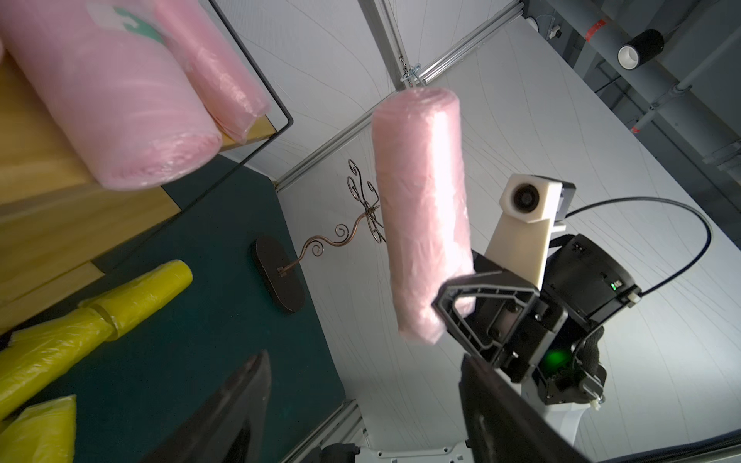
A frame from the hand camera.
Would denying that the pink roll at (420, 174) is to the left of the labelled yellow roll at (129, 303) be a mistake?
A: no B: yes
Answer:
A
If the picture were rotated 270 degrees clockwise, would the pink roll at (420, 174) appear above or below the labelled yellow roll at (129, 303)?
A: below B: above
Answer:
B
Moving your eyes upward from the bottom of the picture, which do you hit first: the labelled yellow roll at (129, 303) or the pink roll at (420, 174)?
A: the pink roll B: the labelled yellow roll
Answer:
B
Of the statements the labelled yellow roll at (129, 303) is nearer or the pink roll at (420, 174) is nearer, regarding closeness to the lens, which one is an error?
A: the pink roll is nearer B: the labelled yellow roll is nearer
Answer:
B
